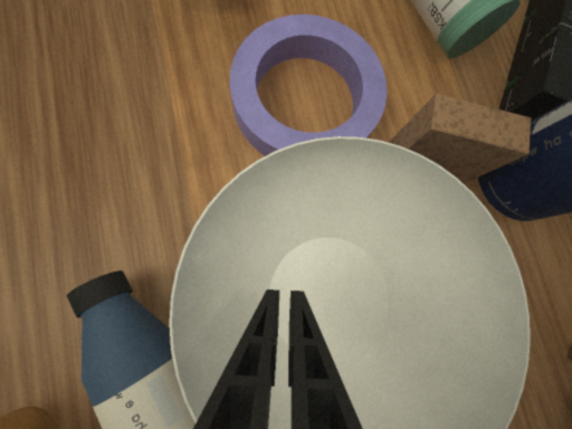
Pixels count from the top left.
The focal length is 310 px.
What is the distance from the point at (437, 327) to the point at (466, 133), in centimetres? Approx. 11.7 cm.
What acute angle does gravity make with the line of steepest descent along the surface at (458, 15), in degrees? Approx. 28°.
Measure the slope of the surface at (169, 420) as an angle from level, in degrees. Approx. 31°.
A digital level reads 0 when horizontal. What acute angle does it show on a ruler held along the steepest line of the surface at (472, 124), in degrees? Approx. 0°.
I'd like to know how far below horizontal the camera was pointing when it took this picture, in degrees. Approx. 78°.
